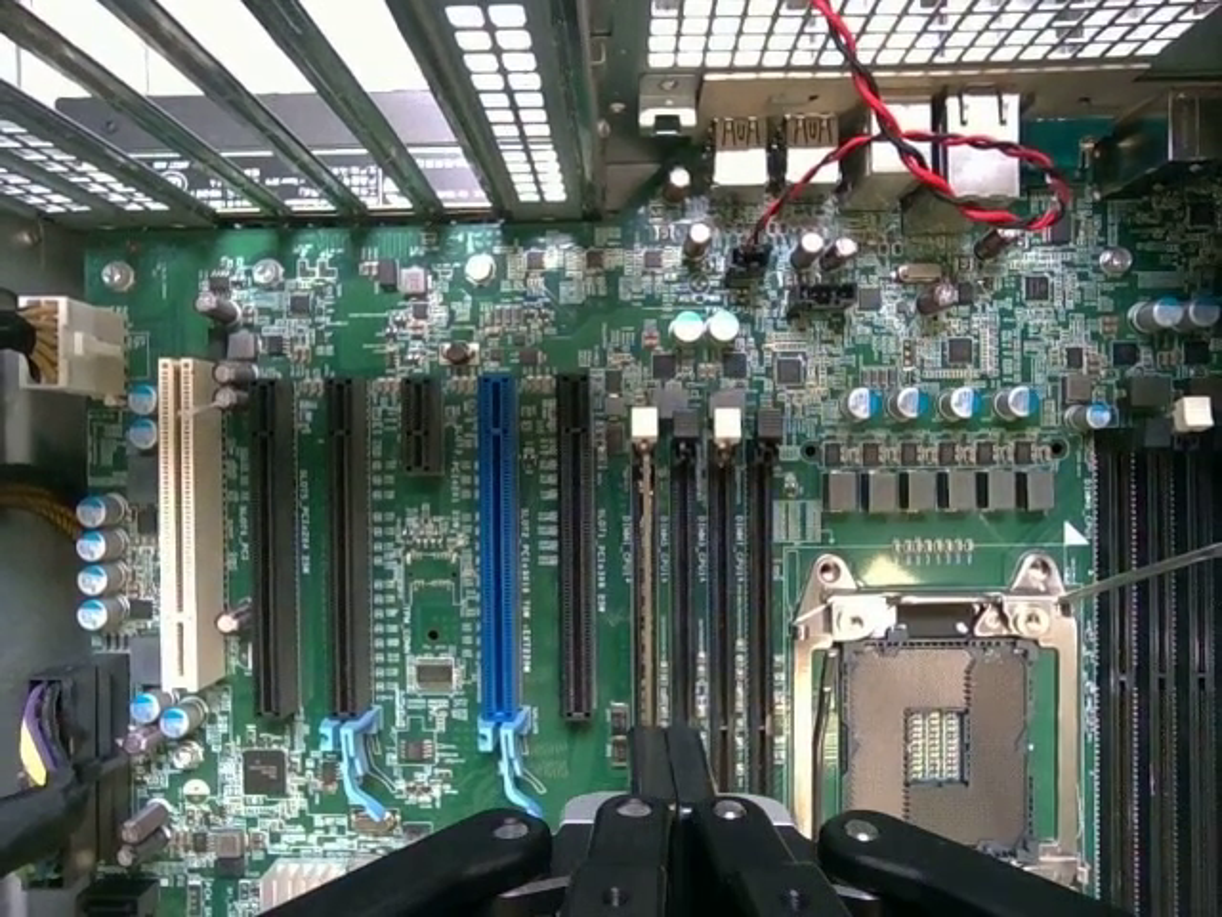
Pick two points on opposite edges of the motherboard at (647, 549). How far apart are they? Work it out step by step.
Physical size ≈ 28.3 cm
Edge pixels: (92, 564), (1157, 536)
Size in the image = √((1157 - 92)² + (564 - 536)²) = 1065 px
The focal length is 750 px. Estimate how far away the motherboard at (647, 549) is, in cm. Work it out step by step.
Depth = focal length × physical size / size in the image = 750 × 28.3 / 1065 = 19.9 cm
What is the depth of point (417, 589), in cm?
20.5
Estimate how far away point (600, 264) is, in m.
0.204
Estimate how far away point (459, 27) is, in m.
0.114
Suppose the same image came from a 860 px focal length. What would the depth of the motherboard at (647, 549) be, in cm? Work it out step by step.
Depth = focal length × physical size / size in the image = 860 × 28.3 / 1065 = 22.9 cm
